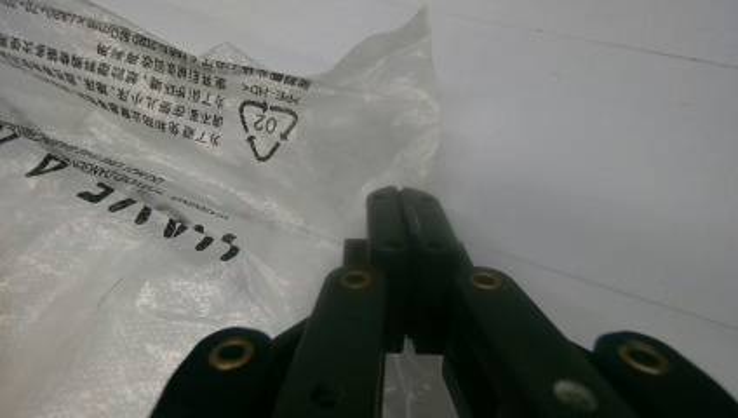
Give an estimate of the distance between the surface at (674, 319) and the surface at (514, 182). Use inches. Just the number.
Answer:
2.3
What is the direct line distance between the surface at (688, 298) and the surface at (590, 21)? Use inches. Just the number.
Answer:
4.3
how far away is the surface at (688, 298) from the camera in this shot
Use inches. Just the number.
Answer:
4.2
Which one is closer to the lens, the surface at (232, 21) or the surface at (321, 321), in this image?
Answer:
surface at (321, 321)
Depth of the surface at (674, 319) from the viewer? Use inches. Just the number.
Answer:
4.1
